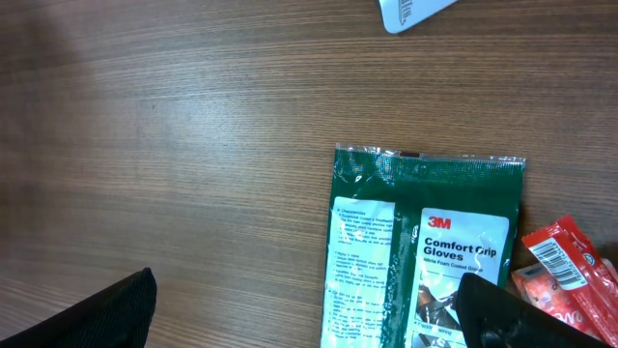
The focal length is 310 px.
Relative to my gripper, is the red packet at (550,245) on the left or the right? Hmm, right.
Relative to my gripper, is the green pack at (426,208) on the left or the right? Hmm, right.
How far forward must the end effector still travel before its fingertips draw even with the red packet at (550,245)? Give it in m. Around 0.094 meters forward.
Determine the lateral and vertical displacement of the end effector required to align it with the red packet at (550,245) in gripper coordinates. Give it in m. In the tool frame, pointing the fingers straight at the red packet at (550,245) calls for a shift of 0.159 meters right and 0.055 meters down.
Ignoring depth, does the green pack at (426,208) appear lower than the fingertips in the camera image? No.
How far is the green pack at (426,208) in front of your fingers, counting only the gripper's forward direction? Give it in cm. 13.4 centimeters or so.
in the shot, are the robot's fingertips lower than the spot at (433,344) No.
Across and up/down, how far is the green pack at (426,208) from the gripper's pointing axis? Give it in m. The gripper should go 0.091 meters right and 0.052 meters down.
